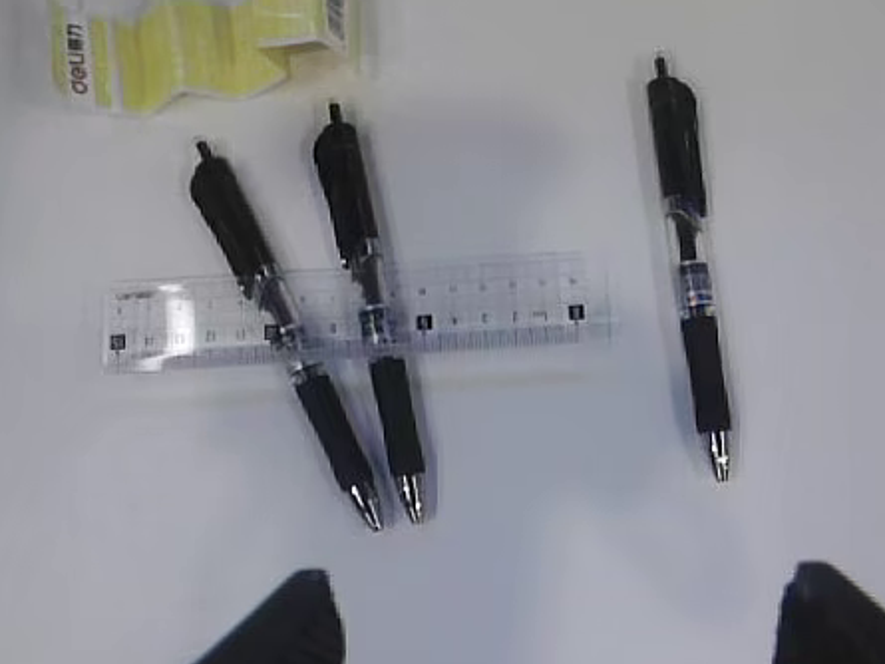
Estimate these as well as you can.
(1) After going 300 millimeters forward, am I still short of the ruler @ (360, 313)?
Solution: no
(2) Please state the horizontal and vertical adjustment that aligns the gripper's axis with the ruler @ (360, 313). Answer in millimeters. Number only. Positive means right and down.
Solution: -59, 37
